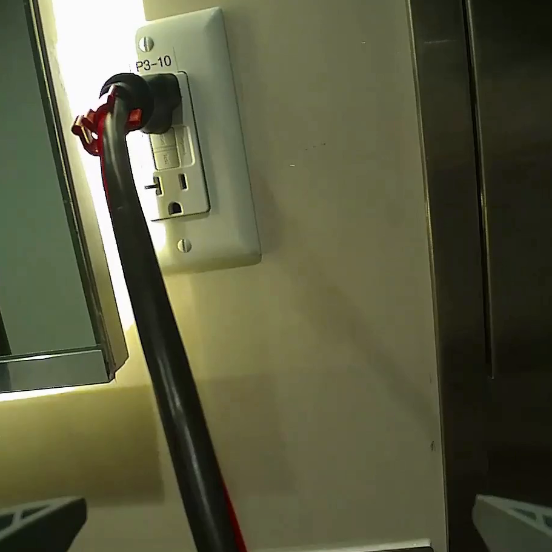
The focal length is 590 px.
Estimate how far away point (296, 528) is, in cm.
35.0
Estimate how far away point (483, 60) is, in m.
0.261
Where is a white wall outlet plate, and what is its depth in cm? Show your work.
Location: (189, 171)
Edge pixels: (165, 19), (206, 269)
Apparent size = √((206 − 165)² + (269 − 19)²) = 253 px
True size ≈ 12.0 cm
Distance = focal length × true size / apparent size = 590 × 12.0 / 253 = 28.0 cm
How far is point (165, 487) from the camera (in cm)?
34.7
